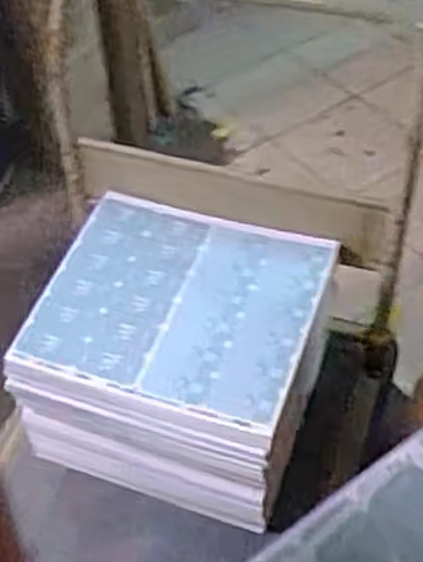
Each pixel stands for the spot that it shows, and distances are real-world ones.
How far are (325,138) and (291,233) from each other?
97.7 cm

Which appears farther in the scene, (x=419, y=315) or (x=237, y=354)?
(x=419, y=315)

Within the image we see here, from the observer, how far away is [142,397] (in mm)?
1211

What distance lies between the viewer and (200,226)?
4.746 feet

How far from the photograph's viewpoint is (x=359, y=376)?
1544mm

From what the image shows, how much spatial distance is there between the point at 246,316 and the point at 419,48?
4.701ft

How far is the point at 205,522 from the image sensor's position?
4.509 ft

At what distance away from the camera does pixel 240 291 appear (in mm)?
1312

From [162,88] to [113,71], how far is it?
0.146 meters

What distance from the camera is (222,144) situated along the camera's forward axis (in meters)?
2.496

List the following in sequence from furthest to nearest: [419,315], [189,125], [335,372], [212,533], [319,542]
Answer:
1. [189,125]
2. [419,315]
3. [335,372]
4. [212,533]
5. [319,542]

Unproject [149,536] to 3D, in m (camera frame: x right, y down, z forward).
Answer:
(-0.099, 0.406, 1.396)

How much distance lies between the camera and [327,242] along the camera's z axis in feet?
4.495

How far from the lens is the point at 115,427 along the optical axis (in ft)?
4.219

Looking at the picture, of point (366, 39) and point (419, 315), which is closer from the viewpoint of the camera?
point (419, 315)

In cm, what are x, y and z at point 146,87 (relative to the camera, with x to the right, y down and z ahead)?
(-18.0, -54.4, 241.4)

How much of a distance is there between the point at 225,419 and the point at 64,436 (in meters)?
0.314

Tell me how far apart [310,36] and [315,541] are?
2.317m

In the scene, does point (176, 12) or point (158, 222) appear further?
point (176, 12)

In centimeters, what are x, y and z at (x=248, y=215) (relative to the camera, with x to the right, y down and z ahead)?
(5.9, -10.5, 140.8)

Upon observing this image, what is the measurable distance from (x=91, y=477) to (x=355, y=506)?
2.860ft

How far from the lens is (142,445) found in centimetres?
129.6

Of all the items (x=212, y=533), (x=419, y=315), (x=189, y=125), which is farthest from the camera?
(x=189, y=125)
